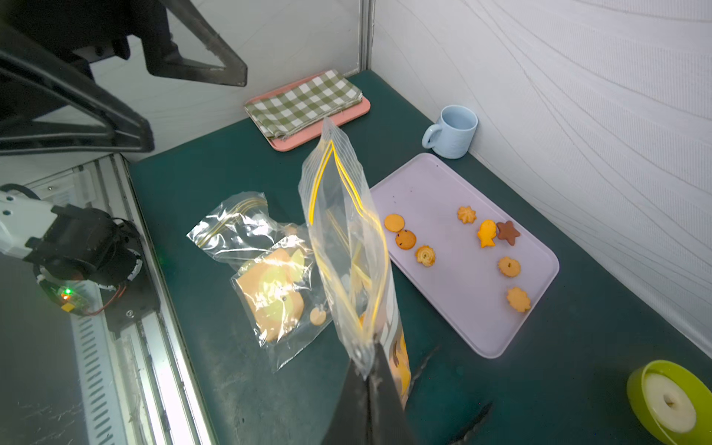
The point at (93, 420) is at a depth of 35 cm.
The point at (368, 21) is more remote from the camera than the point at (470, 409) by 40 cm.
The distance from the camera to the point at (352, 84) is 82 cm.
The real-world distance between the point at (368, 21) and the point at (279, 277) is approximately 77 cm.
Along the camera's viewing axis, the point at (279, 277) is 44 cm out.
